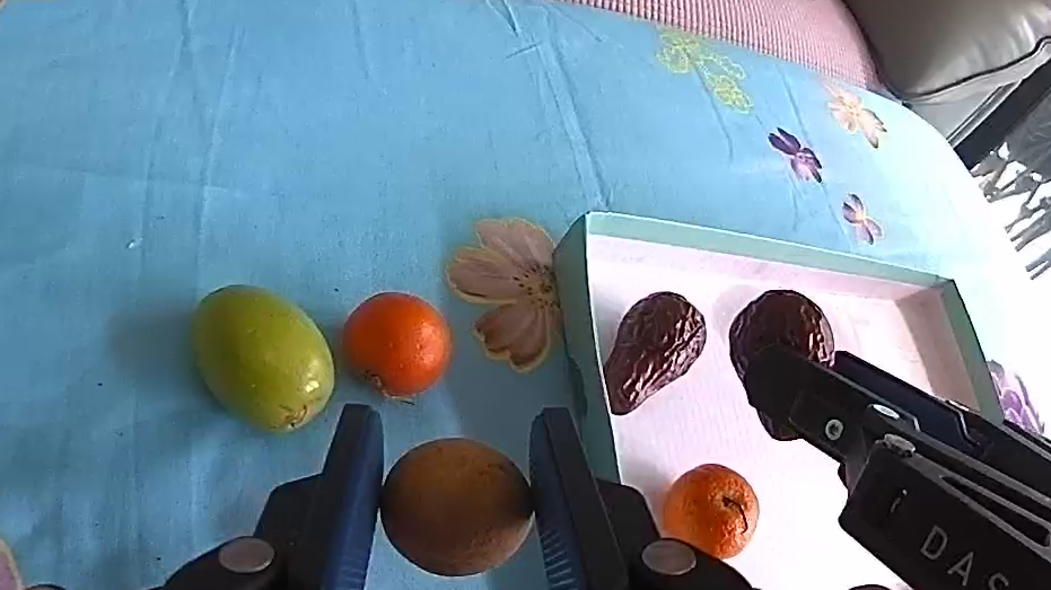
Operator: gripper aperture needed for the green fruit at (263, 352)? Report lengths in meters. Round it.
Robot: About 0.05 meters.
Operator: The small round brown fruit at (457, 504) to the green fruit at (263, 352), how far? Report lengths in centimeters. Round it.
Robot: About 11 centimeters.
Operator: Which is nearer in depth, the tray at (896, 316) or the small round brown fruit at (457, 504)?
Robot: The small round brown fruit.
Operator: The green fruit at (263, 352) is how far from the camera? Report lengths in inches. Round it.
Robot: About 8 inches.
